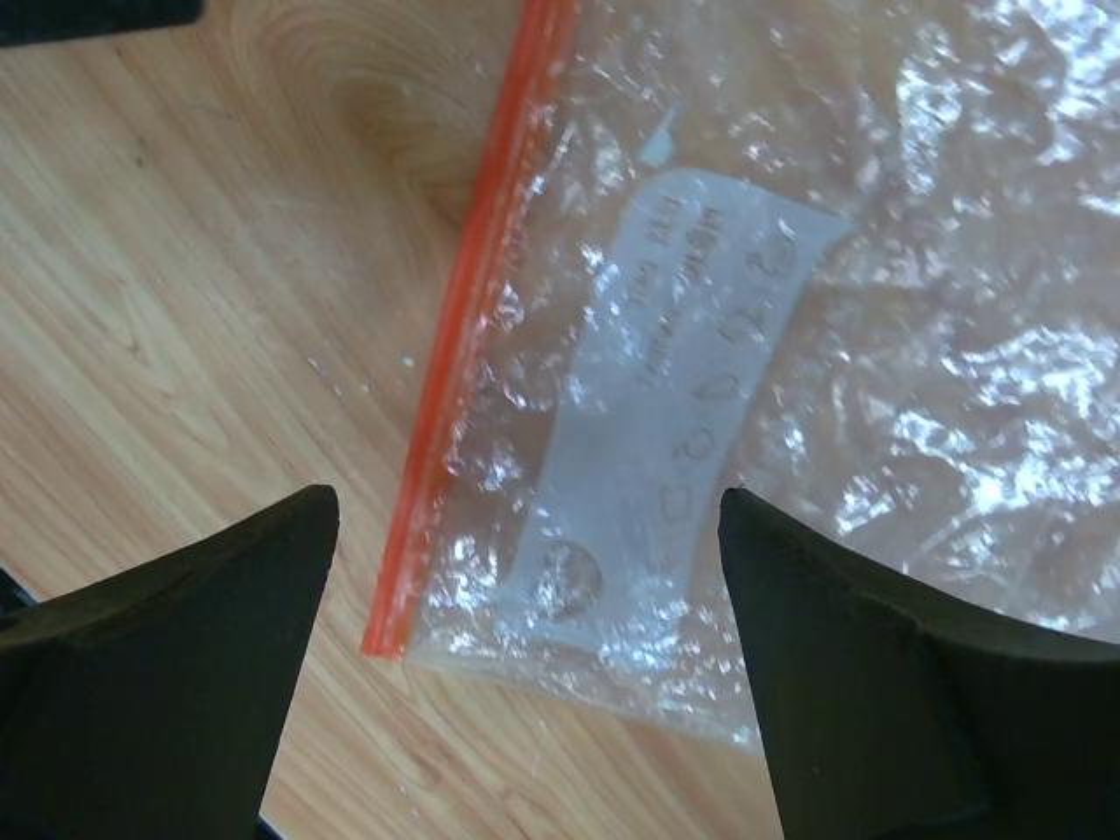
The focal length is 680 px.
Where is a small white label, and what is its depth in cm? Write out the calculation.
Pixel: (713, 258)
Edges: (551, 640), (751, 187)
Size in pixels = √((751 - 551)² + (640 - 187)²) = 495 px
Real size ≈ 14.2 cm
Depth = focal length · real size / size in pixels = 680 · 14.2 / 495 = 19.5 cm
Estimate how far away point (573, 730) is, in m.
0.218
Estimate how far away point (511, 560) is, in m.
0.202
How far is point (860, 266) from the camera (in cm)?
17.8
